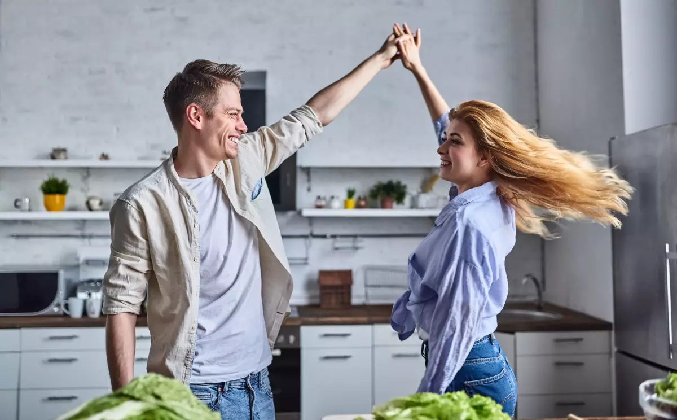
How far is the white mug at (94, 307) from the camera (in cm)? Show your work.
Endpoints: (93, 297), (93, 318)
Physical span ≈ 12.4 cm
Span in pixels = 318 - 297 = 21 px
Focal length ≈ 600 px
Distance from the camera = focal length * physical span / span in pixels = 600 * 12.4 / 21 = 354.3 cm
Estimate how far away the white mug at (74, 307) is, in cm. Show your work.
Endpoints: (62, 305), (84, 305)
Physical span ≈ 13.3 cm
Span in pixels = 84 - 62 = 22 px
Distance from the camera = focal length * physical span / span in pixels = 600 * 13.3 / 22 = 362.7 cm
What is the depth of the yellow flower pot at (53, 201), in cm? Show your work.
Endpoints: (43, 202), (65, 202)
Physical span ≈ 14.6 cm
Span in pixels = 65 - 43 = 22 px
Distance from the camera = focal length * physical span / span in pixels = 600 * 14.6 / 22 = 398.2 cm
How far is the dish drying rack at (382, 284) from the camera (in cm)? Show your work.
Endpoints: (364, 285), (407, 285)
Physical span ≈ 31.8 cm
Span in pixels = 407 - 364 = 43 px
Distance from the camera = focal length * physical span / span in pixels = 600 * 31.8 / 43 = 443.7 cm
